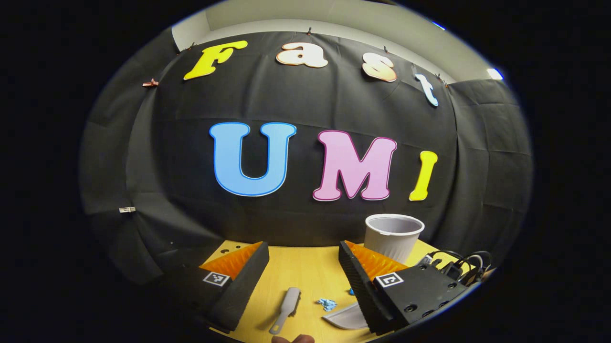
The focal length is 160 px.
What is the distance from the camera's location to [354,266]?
8.9 centimetres

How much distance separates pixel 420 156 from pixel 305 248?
72.3 centimetres

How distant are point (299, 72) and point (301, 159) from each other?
1.298ft

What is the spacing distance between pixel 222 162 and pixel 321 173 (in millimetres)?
357

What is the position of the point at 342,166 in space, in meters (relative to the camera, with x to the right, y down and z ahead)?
(0.137, -0.034, 0.542)

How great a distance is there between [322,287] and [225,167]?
0.567m

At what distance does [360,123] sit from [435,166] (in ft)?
1.663

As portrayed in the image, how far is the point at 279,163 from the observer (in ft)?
1.669

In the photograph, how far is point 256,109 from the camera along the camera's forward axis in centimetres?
46.7

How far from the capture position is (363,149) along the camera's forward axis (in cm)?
53.8

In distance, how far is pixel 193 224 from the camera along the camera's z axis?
507mm

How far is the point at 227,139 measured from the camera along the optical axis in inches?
18.42

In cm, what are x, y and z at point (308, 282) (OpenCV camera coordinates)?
(1.3, 40.2, 38.8)

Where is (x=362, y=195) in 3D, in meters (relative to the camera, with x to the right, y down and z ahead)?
(0.230, 0.090, 0.572)

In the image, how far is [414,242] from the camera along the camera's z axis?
0.365 m

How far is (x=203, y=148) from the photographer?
0.461 meters

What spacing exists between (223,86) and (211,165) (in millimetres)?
353

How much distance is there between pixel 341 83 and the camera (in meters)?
0.488
